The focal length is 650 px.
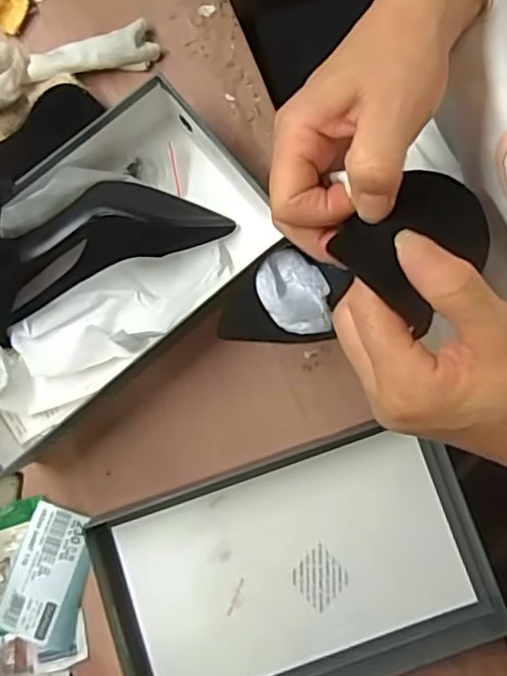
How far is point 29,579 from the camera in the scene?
570mm

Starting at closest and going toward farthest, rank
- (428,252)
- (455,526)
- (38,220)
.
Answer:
(428,252) → (38,220) → (455,526)

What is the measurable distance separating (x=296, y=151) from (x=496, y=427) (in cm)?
14.1

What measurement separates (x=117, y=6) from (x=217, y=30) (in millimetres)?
103

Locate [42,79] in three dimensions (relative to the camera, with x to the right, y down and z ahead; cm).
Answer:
(-19.6, -24.1, 56.6)

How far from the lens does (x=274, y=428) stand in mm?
594

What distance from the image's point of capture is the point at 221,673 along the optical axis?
1.927 feet

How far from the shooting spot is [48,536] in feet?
1.89

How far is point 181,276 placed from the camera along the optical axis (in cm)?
56.5

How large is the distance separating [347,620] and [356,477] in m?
0.12

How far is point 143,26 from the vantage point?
1.918 feet

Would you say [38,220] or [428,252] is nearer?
[428,252]

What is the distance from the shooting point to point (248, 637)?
0.59 m

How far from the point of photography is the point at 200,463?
593 mm

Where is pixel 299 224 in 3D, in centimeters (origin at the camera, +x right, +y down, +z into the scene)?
(2.1, -5.3, 29.2)

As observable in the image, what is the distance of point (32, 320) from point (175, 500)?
0.651 ft

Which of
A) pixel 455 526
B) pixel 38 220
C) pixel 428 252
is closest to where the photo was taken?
pixel 428 252

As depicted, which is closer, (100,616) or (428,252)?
(428,252)

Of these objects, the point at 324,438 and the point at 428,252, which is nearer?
the point at 428,252

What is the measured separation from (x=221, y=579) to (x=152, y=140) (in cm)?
39.2

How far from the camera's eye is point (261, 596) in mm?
587

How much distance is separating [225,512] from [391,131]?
0.41 meters

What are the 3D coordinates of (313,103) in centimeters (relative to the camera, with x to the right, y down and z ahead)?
(2.6, -10.3, 27.1)
